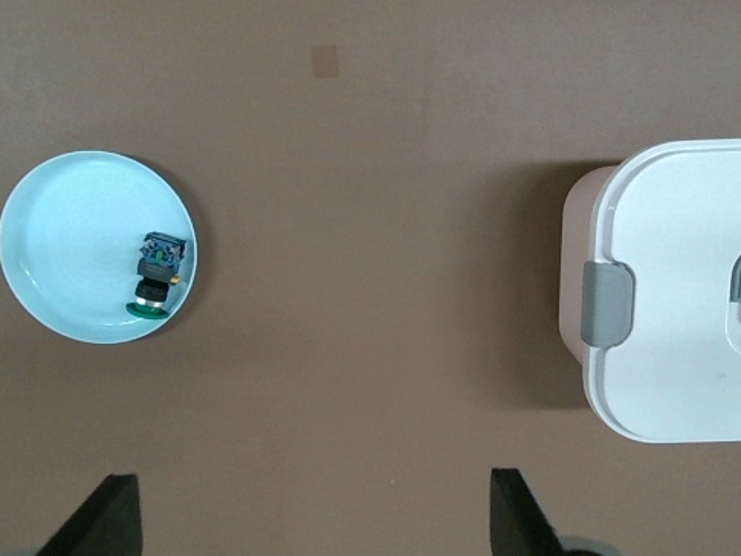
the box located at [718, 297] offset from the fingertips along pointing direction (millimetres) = 287
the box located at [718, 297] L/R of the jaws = right
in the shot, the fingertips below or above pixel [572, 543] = above
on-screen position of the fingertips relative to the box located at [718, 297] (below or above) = below
